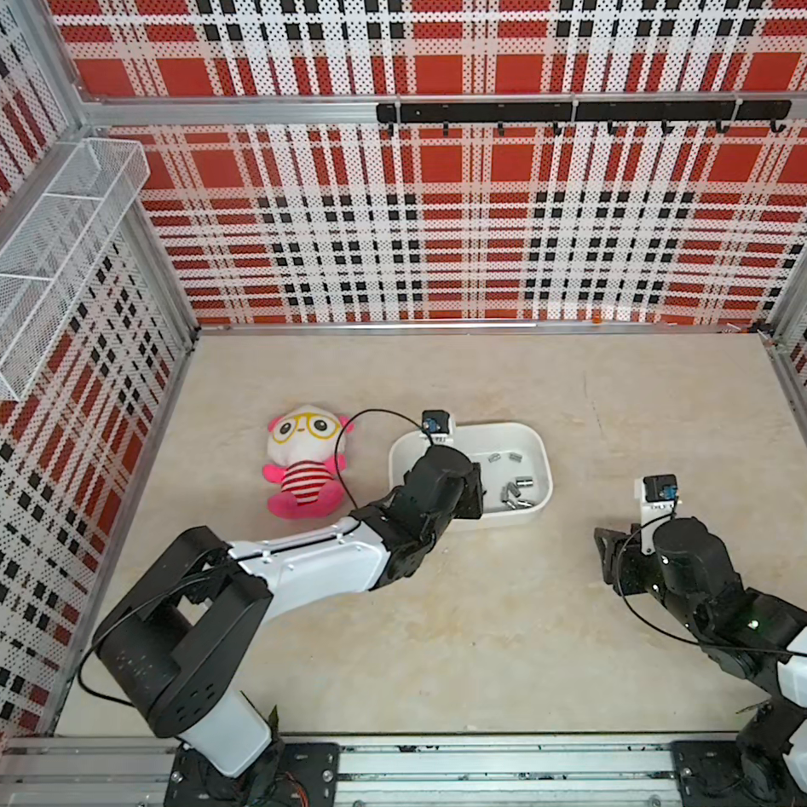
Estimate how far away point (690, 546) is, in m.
0.623
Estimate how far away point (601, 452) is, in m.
1.050
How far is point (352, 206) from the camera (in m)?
1.080
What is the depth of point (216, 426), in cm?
109.3
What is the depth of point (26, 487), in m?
0.818
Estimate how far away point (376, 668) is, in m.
0.836
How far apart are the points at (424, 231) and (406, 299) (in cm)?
17.4
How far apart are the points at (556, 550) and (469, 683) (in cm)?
23.3
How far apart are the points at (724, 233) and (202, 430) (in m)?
0.992
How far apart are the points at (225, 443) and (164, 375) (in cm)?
25.9
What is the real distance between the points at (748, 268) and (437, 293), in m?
0.598
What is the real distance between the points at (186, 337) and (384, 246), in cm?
44.8
